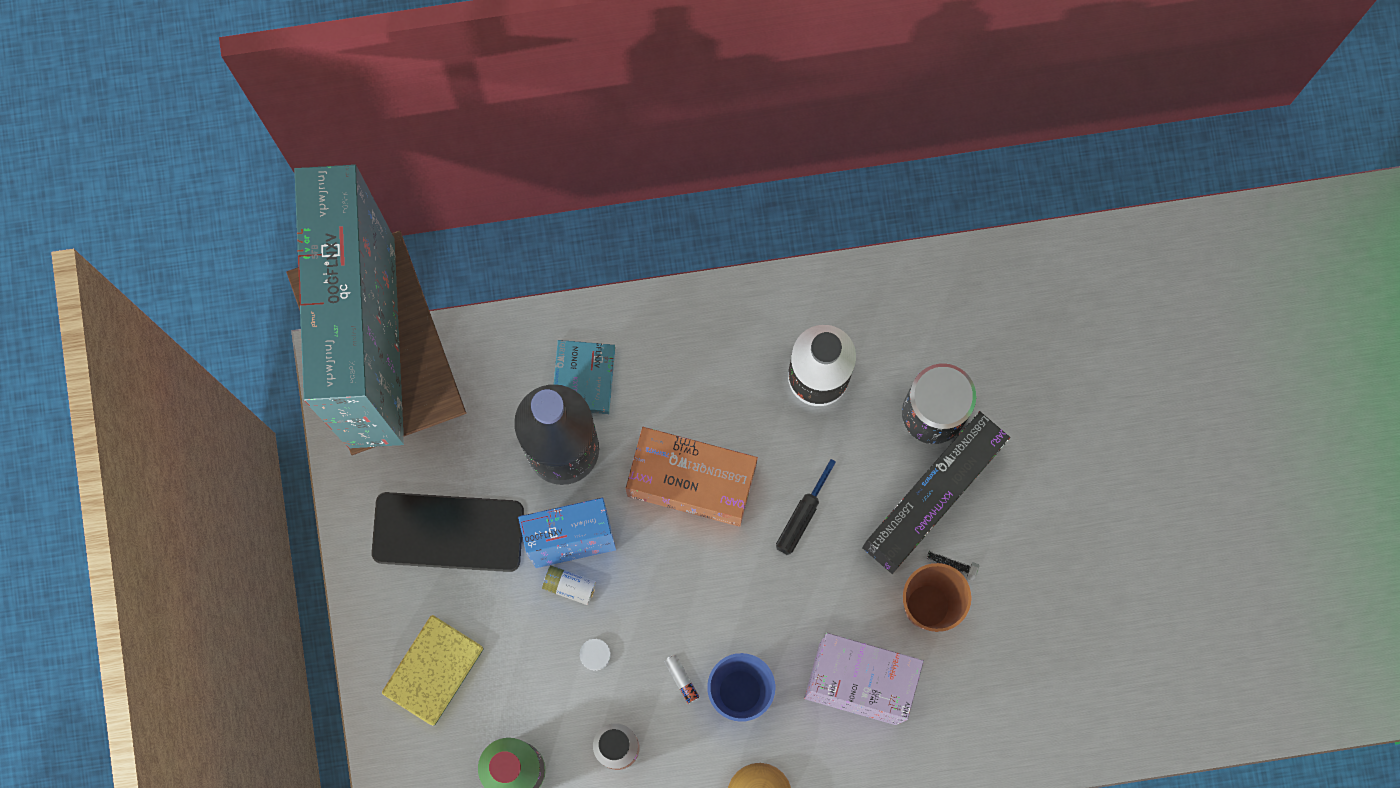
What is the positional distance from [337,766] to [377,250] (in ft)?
3.998

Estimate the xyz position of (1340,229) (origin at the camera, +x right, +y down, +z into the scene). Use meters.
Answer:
(0.672, -0.173, 2.901)

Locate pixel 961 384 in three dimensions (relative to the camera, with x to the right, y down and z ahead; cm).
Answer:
(26.0, -0.9, 275.2)

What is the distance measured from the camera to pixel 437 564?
2.838 meters

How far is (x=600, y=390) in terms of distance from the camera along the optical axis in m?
2.854

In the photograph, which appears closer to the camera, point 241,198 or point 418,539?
point 418,539

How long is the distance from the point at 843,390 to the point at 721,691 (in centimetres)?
33.2

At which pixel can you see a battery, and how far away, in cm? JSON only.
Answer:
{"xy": [569, 585], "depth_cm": 281.7}

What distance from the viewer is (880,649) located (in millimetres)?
2669

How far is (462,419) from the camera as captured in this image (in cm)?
287.0

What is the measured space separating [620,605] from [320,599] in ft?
2.707

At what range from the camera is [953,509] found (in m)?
2.856

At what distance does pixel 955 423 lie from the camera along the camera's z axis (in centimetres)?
274.7

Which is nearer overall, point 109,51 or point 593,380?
point 593,380

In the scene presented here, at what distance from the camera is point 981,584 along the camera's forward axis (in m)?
2.844

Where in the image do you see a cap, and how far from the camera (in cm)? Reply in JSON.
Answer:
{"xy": [595, 654], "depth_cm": 281.4}

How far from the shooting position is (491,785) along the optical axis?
267.7 cm

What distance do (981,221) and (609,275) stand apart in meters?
0.494
